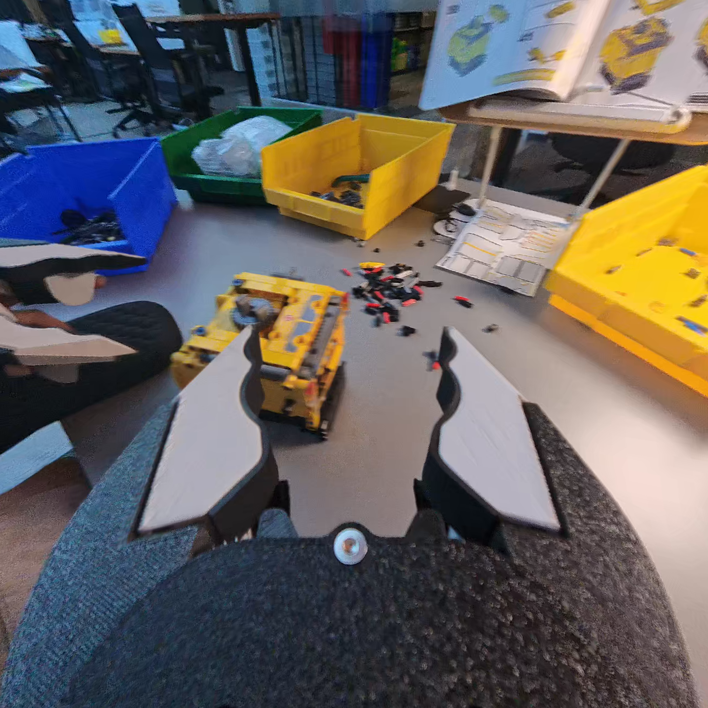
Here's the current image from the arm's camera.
Tell me how far into the scene pixel <73, 358> sits, measured from the camera. (Unit: metres) A rough figure will do. Number only. -> 0.21
Of pixel <376, 523> and pixel <631, 258>, which lies nearer to the camera? -> pixel <376, 523>
depth from camera for pixel <588, 213>
(Unit: metres) A rough figure will do. Number only. -> 0.29
How much is the distance from pixel <376, 523> to pixel <588, 213>, in metres? A rough figure will do. Number only. -> 0.34
